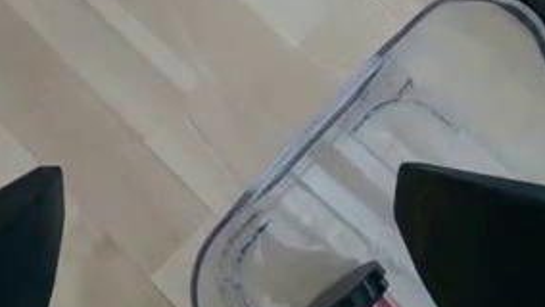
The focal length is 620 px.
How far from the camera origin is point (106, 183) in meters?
0.321

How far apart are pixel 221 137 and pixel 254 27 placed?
63 mm

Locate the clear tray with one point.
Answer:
(375, 246)

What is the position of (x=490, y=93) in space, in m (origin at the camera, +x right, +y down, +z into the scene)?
(0.112, -0.033, 0.344)

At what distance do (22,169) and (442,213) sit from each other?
270mm

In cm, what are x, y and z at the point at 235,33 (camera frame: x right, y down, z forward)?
(-2.1, -6.6, 33.8)

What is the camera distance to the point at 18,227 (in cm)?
8.1

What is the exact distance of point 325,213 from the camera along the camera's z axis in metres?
0.328

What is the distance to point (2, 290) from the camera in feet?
0.251

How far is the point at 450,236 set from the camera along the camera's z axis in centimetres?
9.7

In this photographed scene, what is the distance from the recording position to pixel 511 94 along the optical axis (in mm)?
345

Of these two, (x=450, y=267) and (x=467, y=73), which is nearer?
(x=450, y=267)

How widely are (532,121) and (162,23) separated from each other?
202mm

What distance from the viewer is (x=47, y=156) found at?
0.320 m

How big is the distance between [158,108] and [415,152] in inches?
5.35

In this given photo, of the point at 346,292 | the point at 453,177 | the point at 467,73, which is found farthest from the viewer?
the point at 467,73

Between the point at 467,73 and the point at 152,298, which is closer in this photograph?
the point at 152,298

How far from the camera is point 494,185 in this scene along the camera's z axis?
3.69 inches
